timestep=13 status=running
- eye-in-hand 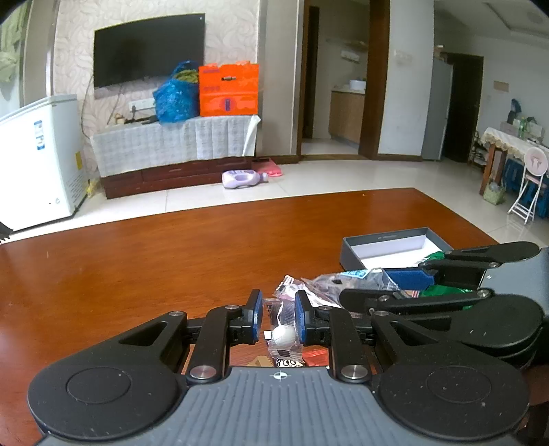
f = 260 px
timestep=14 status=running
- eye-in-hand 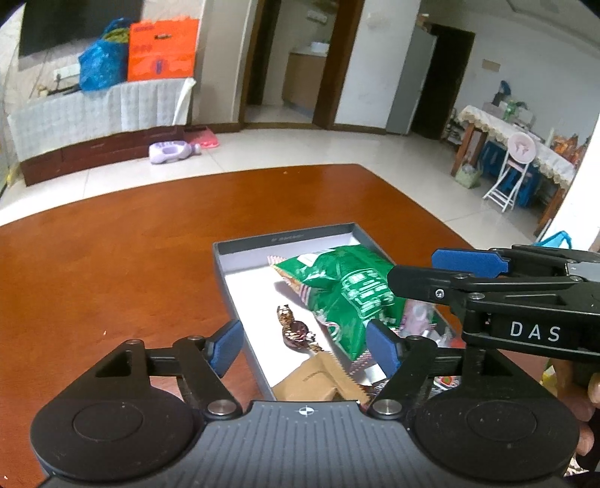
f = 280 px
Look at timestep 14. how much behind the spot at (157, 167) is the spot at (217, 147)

40 cm.

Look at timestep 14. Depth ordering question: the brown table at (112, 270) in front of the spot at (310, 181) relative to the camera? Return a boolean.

True

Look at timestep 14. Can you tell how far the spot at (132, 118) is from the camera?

142 cm.

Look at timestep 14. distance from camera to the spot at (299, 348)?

24 cm.

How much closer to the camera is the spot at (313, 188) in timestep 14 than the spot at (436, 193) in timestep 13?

163 cm.

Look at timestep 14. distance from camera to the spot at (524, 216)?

227 cm.

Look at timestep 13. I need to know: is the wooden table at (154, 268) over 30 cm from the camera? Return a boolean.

True

